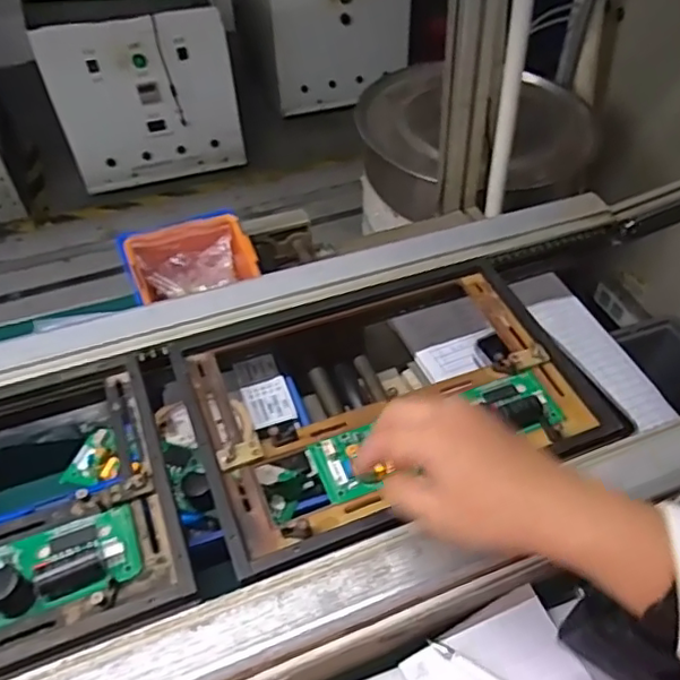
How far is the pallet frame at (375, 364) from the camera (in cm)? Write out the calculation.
Endpoints: (183, 489), (554, 342)
Real size ≈ 32.1 cm
Size in the image = √((554 − 183)² + (489 − 342)²) = 399 px
Focal length ≈ 640 px
Depth = focal length × real size ÷ size in the image = 640 × 32.1 ÷ 399 = 51.5 cm
